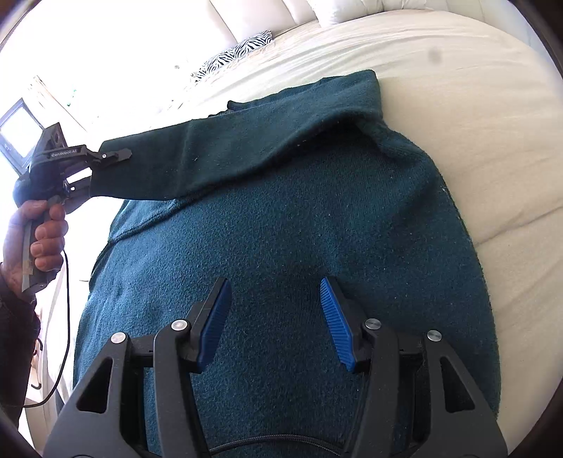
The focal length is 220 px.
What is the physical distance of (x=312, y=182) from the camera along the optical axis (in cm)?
14.9

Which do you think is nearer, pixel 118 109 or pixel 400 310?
pixel 400 310

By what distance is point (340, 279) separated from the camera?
0.107 m

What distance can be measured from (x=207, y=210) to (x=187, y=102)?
2.646 feet

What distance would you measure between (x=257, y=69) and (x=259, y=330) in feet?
2.156

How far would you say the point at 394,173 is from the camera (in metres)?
0.120

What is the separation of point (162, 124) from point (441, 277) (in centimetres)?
95.1

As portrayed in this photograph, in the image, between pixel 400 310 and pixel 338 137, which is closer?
pixel 400 310

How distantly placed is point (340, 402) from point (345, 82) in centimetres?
27.2

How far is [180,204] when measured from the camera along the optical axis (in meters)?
0.219

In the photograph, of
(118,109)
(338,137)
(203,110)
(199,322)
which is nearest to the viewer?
(199,322)

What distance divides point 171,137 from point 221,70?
1.106 m

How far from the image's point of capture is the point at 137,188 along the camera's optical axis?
220mm

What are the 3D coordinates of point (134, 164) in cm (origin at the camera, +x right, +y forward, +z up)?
(-17.0, 21.8, 7.5)

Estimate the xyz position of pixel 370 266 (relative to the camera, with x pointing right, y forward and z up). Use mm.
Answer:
(49, 102, -20)

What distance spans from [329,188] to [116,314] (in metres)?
0.254

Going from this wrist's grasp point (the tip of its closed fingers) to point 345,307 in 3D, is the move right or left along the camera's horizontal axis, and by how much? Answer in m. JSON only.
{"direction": "right", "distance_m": 0.028}

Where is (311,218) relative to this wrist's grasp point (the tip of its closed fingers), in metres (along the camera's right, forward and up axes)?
(0.022, 0.005, 0.041)

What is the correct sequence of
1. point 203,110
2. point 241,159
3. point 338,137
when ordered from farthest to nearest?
point 203,110, point 241,159, point 338,137

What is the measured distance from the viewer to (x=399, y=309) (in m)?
0.084

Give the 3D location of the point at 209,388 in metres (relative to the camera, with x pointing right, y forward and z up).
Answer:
(-0.039, 0.099, -0.096)

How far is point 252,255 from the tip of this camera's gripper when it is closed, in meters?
0.025

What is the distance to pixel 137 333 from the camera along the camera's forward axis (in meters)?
0.153

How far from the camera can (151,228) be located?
0.783ft

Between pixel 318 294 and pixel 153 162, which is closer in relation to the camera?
pixel 318 294

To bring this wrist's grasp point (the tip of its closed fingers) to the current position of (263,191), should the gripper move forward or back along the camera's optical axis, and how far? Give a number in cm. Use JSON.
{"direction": "forward", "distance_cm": 3.9}

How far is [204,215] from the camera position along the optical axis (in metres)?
0.189
